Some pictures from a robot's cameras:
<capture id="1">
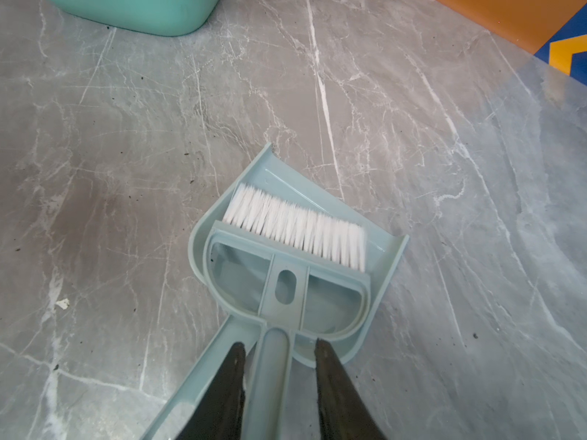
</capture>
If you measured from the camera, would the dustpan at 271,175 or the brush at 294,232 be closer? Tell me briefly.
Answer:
the brush
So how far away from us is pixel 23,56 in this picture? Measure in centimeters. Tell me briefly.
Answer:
It's about 20.9 cm away.
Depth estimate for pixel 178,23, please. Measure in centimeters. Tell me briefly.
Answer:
23.2 cm from the camera.
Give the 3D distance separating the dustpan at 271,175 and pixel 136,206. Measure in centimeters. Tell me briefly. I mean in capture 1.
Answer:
10.4 cm or so.
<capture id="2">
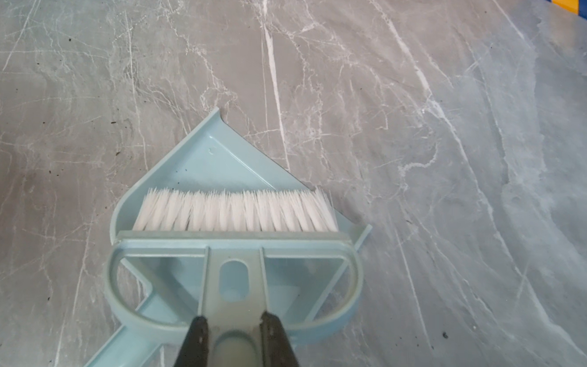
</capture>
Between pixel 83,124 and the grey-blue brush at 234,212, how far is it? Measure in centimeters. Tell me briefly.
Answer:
Straight line: 14.3 cm.
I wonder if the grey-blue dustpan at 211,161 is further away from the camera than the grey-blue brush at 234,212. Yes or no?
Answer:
yes
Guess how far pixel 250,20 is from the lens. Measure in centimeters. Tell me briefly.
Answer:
26.2 cm.
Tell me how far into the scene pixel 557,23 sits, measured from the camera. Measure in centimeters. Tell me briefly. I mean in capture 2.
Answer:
Approximately 33.8 cm.
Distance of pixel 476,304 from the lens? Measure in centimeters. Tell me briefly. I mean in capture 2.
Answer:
Roughly 21.3 cm from the viewpoint.
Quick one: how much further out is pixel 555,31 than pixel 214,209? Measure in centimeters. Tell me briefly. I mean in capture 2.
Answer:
18.6 cm behind.
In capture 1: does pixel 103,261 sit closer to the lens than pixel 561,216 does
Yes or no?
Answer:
yes
